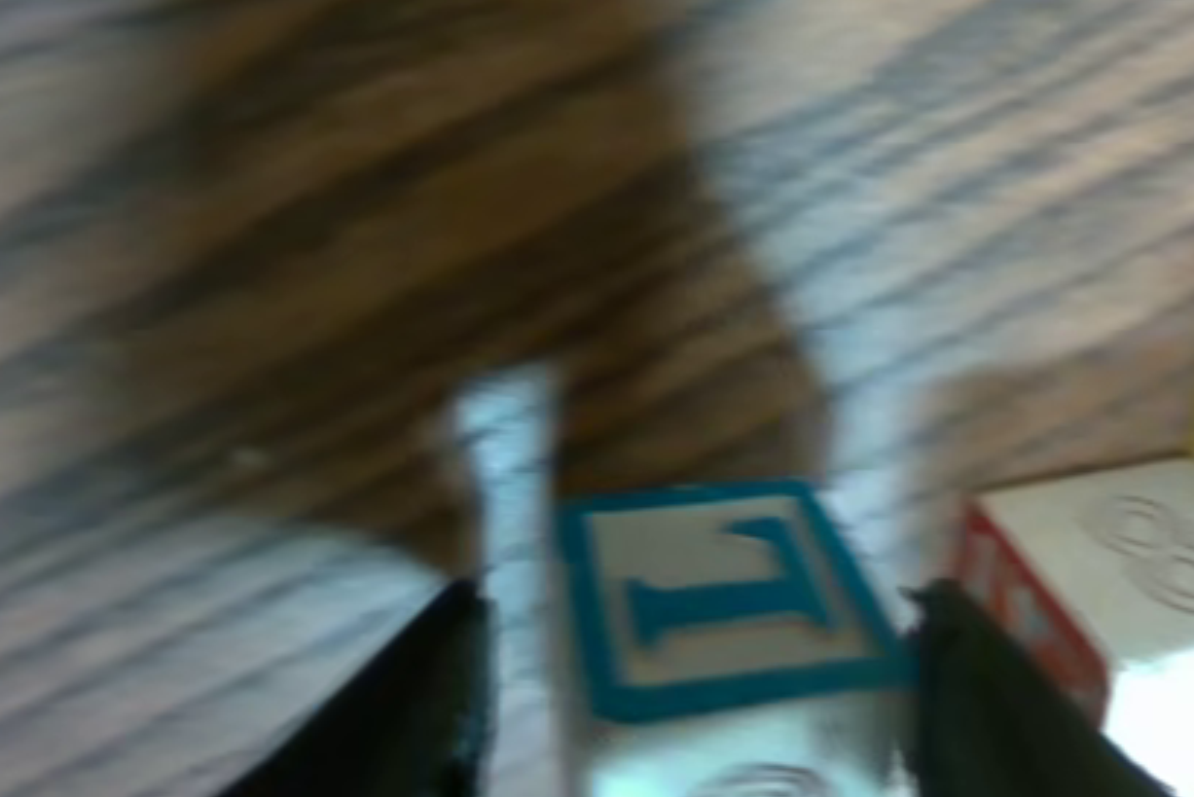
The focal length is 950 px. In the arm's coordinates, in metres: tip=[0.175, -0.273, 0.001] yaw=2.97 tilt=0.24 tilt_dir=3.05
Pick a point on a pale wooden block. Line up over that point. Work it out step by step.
Pale wooden block: at (1175, 611)
Where the gripper would land: (680, 631)
Gap right in the picture: about 0.049 m
Gap up in the picture: about 0.002 m
Picture right, in the arm's axes = (cos(yaw), sin(yaw)) = (cos(2.97), sin(2.97)) = (-0.985, 0.171)
Picture up, in the arm's axes = (-sin(yaw), cos(yaw)) = (-0.171, -0.985)
Move = gap right * picture right + gap up * picture up = 0.049 * (-0.985, 0.171) + 0.002 * (-0.171, -0.985) = (-0.049, 0.006) m
Goal = tip + move = (0.175, -0.273) + (-0.049, 0.006) = (0.126, -0.267) m
Length of the move = sqrt((-0.049)^2 + 0.006^2) = 0.049 m
Lined up to begin with (within 0.02 m)? 0.049 >= 0.02, so no
